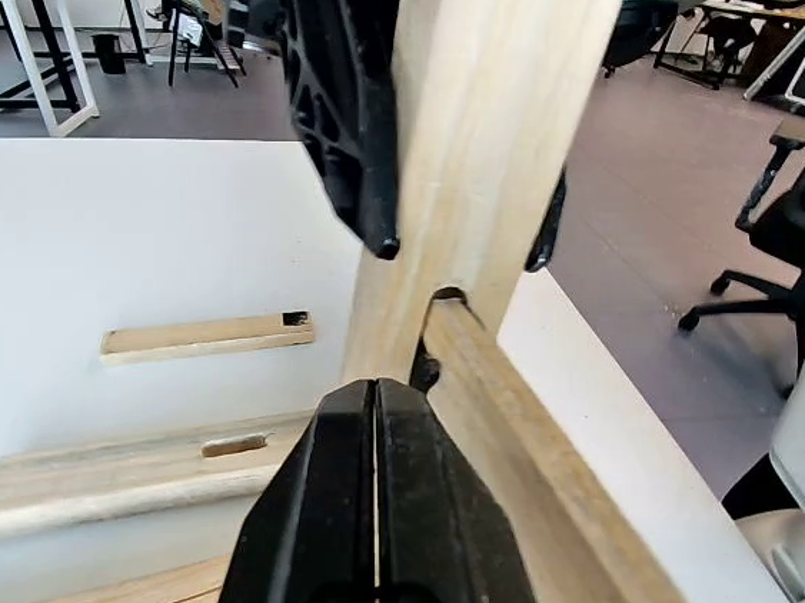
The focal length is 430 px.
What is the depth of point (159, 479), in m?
0.185
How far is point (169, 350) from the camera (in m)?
0.261
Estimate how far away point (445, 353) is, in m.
0.123
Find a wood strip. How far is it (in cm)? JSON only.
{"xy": [126, 346], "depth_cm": 25.9}
